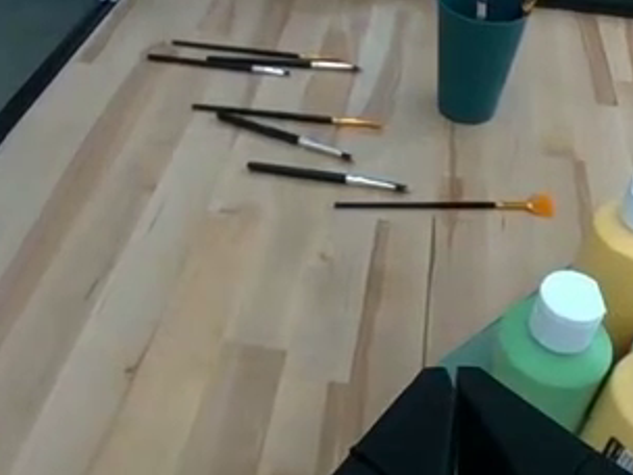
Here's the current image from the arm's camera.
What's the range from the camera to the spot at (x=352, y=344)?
About 44.4cm from the camera.

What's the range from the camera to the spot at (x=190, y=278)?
About 48.7cm from the camera.

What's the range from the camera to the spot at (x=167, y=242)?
About 51.2cm from the camera.

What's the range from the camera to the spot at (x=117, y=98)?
About 64.5cm from the camera.

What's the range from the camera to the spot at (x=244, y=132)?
About 61.1cm from the camera.

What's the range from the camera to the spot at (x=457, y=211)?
About 53.7cm from the camera.

